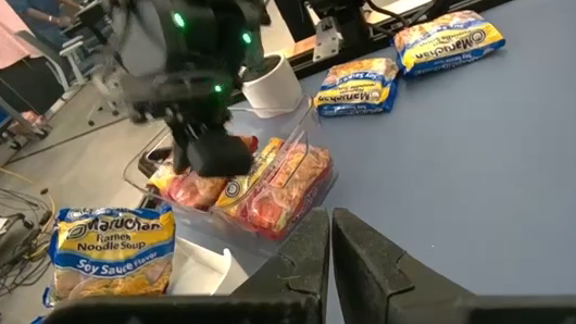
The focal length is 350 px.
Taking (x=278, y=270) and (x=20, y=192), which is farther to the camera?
(x=20, y=192)

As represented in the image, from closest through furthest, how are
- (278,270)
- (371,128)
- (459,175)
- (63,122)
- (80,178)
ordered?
(278,270) → (459,175) → (371,128) → (80,178) → (63,122)

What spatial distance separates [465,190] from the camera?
33.9cm

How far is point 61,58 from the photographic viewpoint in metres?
3.631

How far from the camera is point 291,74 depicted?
600mm

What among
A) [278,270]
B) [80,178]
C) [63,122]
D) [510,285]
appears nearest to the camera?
[278,270]

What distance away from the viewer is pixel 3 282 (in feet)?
7.993

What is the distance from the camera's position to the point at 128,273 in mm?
376

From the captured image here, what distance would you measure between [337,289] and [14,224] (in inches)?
141.65

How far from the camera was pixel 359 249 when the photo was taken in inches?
2.97

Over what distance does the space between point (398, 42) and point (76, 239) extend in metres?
0.485

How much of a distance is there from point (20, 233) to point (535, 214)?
348.1 centimetres

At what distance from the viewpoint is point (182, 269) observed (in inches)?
17.09

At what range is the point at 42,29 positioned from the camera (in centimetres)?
350.7

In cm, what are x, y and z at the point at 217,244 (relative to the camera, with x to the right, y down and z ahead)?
(-8.9, 10.5, 45.3)

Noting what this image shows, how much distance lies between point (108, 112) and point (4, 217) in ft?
5.254

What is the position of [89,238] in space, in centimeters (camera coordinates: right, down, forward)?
(-19.5, 7.6, 35.0)

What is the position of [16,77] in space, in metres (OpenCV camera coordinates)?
(-3.445, -1.072, 4.520)

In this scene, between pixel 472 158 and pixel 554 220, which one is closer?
pixel 554 220

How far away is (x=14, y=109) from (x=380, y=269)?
5.582 meters

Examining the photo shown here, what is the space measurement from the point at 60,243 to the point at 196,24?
24.4cm

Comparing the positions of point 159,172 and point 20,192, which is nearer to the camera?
point 159,172

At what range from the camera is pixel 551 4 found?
477 mm
